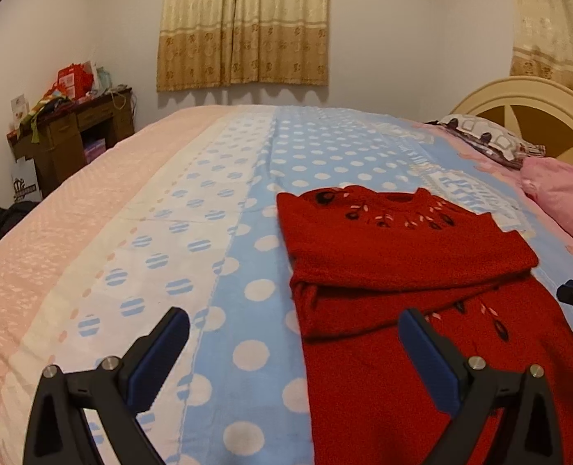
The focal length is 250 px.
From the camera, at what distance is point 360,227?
337 millimetres

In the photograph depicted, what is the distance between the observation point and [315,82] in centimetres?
186.0

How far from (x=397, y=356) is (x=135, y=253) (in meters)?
0.32

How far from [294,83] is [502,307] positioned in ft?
7.07

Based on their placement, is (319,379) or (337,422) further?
(319,379)

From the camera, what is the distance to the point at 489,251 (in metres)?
0.28

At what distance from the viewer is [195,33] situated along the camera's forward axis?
1.54 meters

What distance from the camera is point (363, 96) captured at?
1.97m

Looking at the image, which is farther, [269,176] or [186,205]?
[269,176]

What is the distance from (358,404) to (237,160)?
0.52m

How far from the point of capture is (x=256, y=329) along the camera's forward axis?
21.5 cm

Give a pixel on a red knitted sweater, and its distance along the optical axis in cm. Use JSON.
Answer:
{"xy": [402, 258], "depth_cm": 27.4}

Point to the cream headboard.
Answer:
[546, 110]

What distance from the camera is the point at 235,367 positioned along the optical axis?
0.18m

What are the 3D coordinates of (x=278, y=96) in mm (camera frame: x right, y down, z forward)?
(-80, -1216, 1997)

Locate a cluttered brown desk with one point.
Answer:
(78, 131)

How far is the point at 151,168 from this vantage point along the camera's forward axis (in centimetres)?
50.8

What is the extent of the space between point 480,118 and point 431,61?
1220mm

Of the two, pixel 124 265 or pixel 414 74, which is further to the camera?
pixel 414 74

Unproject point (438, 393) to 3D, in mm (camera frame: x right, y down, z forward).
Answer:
(52, 56, 61)
